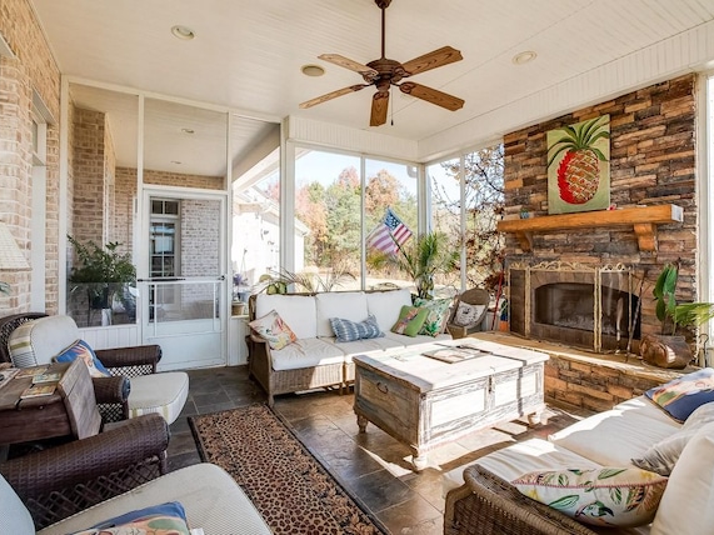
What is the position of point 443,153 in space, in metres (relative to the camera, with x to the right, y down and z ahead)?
(1.29, -1.71, 5.76)

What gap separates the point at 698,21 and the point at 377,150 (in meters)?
3.60

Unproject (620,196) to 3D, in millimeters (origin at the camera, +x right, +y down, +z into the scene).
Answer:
(2605, -698, 3843)

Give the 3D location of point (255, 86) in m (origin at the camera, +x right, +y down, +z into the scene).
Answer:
(-1.12, -1.99, 4.19)

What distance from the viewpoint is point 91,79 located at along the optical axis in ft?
13.3

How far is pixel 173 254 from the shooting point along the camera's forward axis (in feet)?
15.0

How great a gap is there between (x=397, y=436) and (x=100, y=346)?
3559mm

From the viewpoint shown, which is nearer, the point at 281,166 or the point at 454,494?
the point at 454,494

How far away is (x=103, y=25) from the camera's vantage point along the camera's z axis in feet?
10.1

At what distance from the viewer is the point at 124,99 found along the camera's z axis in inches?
172

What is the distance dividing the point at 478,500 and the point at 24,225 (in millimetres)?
3173

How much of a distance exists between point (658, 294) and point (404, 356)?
233 centimetres

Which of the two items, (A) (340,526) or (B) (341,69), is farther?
(B) (341,69)

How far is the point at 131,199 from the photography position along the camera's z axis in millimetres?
4424

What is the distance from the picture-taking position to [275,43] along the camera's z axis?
334 centimetres

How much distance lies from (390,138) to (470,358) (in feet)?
13.1

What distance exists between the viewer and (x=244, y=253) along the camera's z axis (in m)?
4.94

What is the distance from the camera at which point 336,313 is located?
4406 millimetres

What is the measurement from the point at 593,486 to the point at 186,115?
518 centimetres

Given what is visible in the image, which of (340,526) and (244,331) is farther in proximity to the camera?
(244,331)

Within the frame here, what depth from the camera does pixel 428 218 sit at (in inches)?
244

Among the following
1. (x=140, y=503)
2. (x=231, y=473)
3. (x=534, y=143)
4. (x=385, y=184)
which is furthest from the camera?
(x=385, y=184)

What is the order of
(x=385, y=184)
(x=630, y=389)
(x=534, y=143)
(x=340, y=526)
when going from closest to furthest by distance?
(x=340, y=526) → (x=630, y=389) → (x=534, y=143) → (x=385, y=184)
